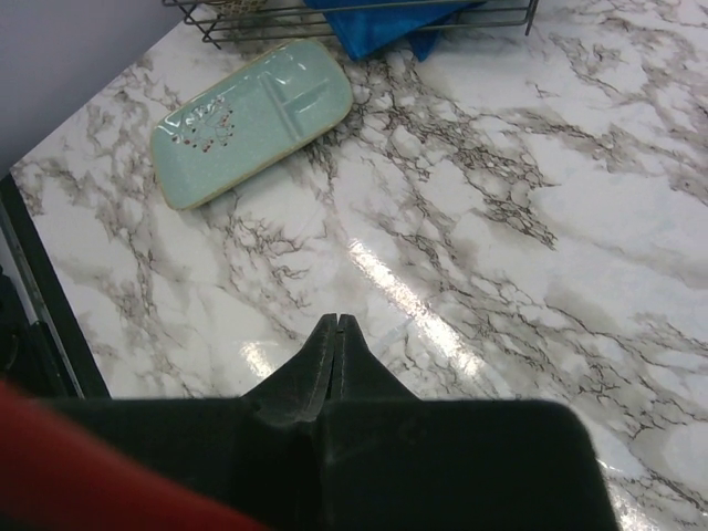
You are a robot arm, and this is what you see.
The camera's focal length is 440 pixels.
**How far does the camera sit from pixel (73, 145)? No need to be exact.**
55 cm

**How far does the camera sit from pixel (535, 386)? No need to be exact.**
31 cm

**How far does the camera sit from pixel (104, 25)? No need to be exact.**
55 cm

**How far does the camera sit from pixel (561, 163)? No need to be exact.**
36 cm

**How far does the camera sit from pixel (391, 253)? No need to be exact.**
38 cm

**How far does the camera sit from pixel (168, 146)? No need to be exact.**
47 cm

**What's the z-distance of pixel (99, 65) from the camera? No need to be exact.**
57 cm

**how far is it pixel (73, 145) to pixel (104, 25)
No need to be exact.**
16 cm

